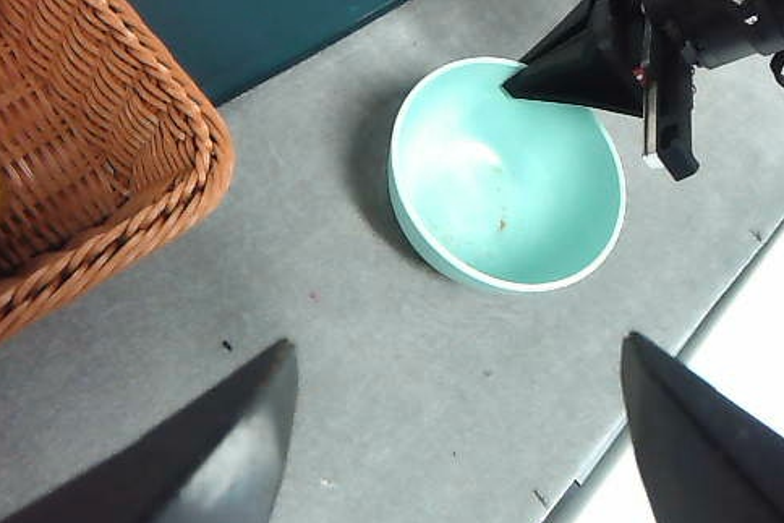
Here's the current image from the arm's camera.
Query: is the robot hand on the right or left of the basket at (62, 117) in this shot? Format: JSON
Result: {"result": "right"}
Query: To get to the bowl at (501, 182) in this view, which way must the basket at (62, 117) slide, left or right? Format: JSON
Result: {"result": "right"}
